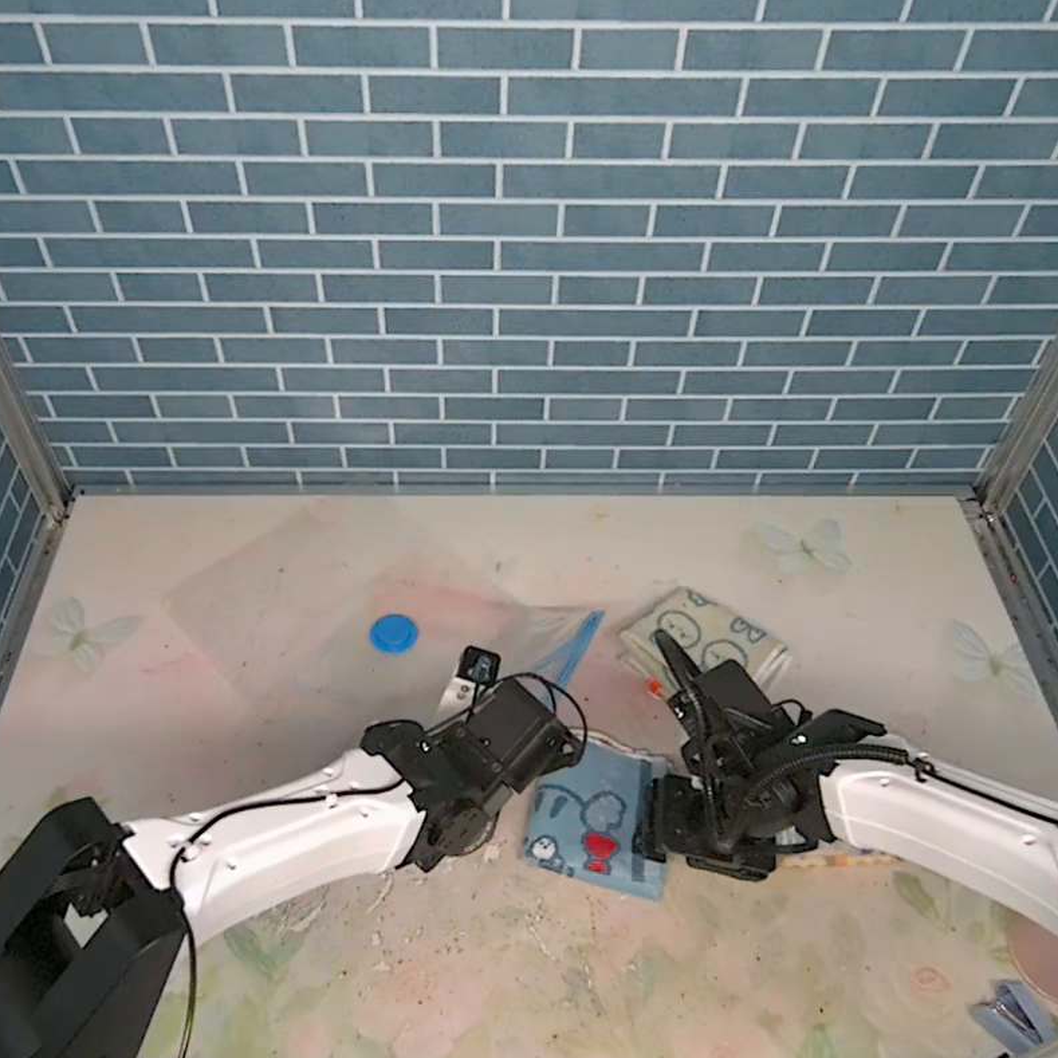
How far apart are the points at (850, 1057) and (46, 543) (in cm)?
105.9
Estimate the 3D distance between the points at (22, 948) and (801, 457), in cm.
103.8
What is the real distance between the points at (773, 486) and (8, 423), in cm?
94.3
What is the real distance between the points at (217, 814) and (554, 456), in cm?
79.7
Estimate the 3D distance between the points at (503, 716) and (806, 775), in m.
0.203
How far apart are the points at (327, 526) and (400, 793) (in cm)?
66.0
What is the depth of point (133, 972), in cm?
43.4
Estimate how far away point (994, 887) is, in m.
0.540
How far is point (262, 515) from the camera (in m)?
1.225
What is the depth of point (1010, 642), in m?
1.100
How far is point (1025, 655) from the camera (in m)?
1.097
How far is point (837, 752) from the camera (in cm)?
63.7
